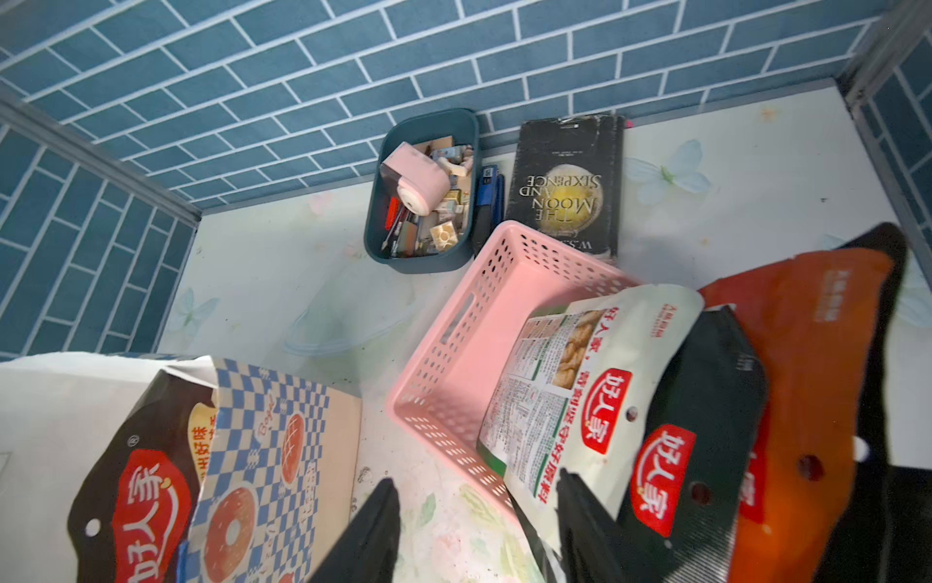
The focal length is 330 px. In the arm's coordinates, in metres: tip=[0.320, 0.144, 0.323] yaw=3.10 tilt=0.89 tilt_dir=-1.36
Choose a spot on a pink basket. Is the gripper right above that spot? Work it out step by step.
Pink basket: at (529, 272)
Spot straight below the gripper: (535, 464)
Offset right in the picture ≈ -0.011 m
Offset up in the picture ≈ 0.222 m
Picture right, in the arm's axes = (cos(yaw), sin(yaw)) = (cos(3.10), sin(3.10)) = (-0.999, 0.042)
Picture up, in the arm's axes = (-sin(yaw), cos(yaw)) = (-0.042, -0.999)
Move = offset right × picture right + offset up × picture up = -0.011 × (-0.999, 0.042) + 0.222 × (-0.042, -0.999) = (0.002, -0.222) m
New position = tip + move = (0.320, 0.144) + (0.002, -0.222) = (0.322, -0.078) m
Length of the move = √(0.002² + (-0.222)²) = 0.222 m
Lined up (within 0.02 m)? 0.222 ≥ 0.02, so no
